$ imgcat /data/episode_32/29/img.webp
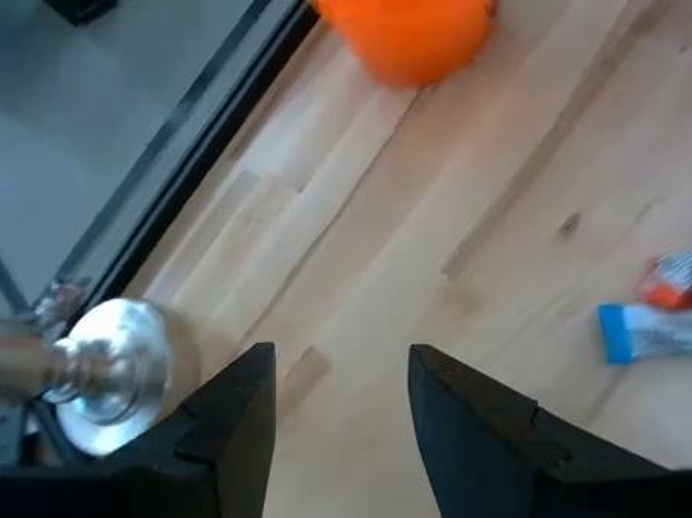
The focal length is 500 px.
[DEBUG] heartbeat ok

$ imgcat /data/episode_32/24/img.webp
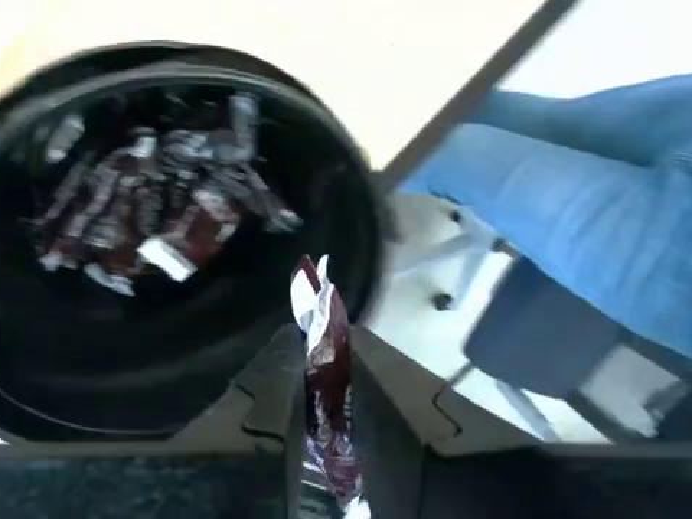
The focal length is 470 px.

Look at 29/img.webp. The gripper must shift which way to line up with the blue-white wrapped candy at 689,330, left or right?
right
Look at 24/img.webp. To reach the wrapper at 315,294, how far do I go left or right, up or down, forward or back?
left: 0.1 inches, then up: 0.4 inches, then forward: 0.1 inches
